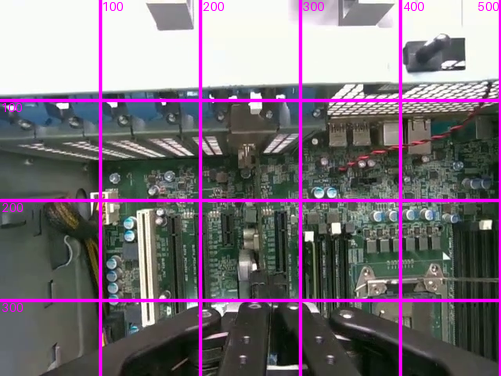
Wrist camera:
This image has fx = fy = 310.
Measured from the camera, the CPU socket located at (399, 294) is 24.3 centimetres away.
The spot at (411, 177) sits 24.4 centimetres from the camera.
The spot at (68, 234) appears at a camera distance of 17.2 centimetres.
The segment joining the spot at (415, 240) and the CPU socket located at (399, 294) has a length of 4.5 centimetres.
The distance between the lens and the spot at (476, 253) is 24.4 centimetres.
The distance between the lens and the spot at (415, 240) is 24.1 centimetres.
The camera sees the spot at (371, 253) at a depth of 24.3 centimetres.
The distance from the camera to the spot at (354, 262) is 24.3 centimetres.
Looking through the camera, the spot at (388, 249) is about 23.7 centimetres away.
